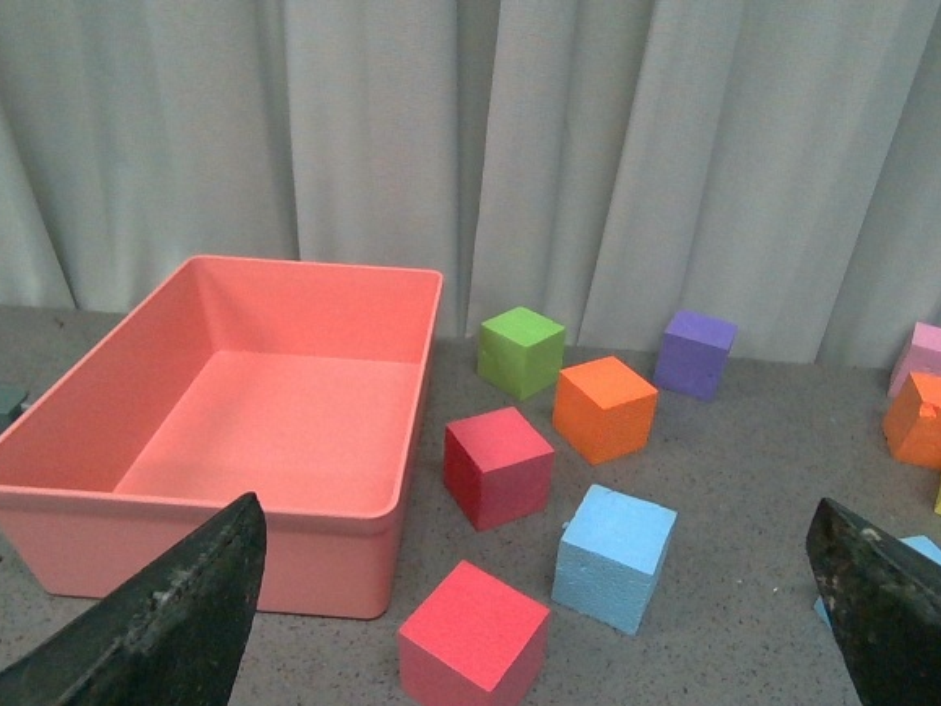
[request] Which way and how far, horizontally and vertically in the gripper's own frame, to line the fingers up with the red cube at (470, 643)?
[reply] left: 1.1 cm; down: 20.7 cm
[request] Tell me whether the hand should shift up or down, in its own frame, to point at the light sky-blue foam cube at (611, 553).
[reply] down
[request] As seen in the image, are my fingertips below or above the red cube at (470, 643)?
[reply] above
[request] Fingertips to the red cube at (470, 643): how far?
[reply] 25.4 cm
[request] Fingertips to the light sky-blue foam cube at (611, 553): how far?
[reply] 30.4 cm
